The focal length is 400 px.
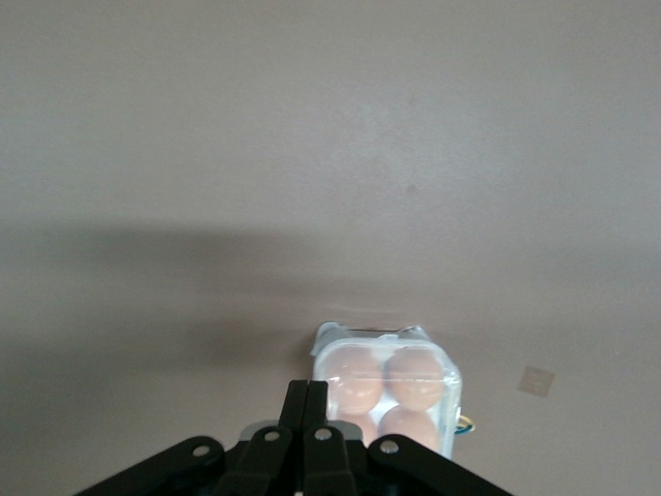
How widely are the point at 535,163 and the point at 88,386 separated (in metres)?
0.389

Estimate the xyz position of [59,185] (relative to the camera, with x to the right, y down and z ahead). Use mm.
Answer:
(-194, -47, 280)

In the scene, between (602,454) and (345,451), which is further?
(602,454)

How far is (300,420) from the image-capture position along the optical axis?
0.129 metres

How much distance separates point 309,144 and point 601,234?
0.255 metres

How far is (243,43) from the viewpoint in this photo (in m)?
0.282

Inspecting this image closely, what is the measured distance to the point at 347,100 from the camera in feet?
0.970

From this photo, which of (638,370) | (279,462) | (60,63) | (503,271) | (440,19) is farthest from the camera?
(638,370)

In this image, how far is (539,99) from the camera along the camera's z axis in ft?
1.026

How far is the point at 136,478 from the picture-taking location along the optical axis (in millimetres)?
98

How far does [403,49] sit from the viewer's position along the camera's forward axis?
29.6cm

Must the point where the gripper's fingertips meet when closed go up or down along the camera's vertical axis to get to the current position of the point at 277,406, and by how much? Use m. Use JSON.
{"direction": "down", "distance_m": 0.062}

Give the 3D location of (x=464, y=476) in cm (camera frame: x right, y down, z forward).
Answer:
(3.2, 5.4, 9.6)

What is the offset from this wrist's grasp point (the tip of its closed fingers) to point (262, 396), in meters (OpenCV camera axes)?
(-0.046, 0.052, 0.154)

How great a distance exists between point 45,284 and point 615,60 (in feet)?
1.533

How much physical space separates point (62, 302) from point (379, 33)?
0.305 meters

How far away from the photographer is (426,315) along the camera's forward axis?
32.6 cm

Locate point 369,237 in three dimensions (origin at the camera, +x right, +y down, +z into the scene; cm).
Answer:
(2.8, -1.2, 31.2)

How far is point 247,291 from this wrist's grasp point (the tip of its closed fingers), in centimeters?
15.6

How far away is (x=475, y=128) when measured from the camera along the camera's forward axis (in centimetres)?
31.0

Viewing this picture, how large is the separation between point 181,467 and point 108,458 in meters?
0.270

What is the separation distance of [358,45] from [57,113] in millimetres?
217

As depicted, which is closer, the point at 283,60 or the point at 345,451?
the point at 345,451

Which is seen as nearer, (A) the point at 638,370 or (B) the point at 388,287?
(B) the point at 388,287

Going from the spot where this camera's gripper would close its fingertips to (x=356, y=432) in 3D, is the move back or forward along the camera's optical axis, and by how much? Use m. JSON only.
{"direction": "forward", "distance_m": 0.021}

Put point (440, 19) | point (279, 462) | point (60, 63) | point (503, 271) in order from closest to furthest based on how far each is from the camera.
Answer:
point (279, 462) < point (60, 63) < point (440, 19) < point (503, 271)

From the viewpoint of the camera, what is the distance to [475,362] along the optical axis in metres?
0.336
